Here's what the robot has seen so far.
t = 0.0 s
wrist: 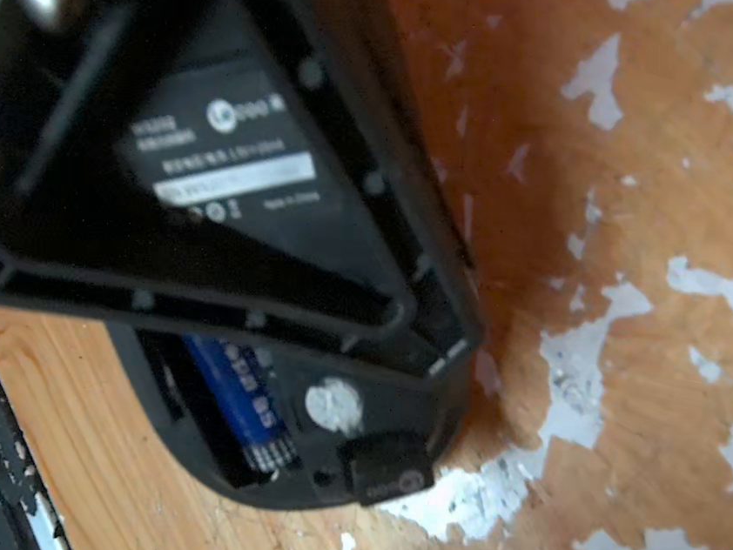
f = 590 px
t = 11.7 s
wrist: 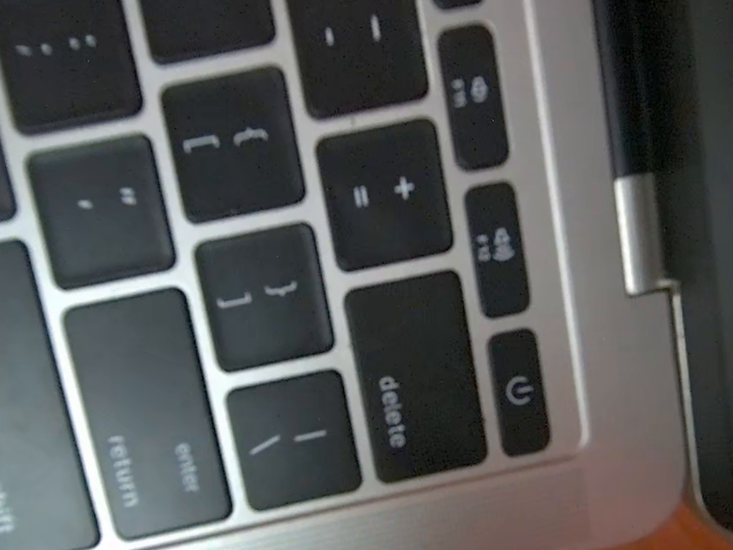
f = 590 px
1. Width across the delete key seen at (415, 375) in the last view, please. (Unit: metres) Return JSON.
{"value_m": 0.016}
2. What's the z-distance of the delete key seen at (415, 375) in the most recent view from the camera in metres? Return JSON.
{"value_m": 0.082}
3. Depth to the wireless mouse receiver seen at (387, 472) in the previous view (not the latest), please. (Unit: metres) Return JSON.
{"value_m": 0.104}
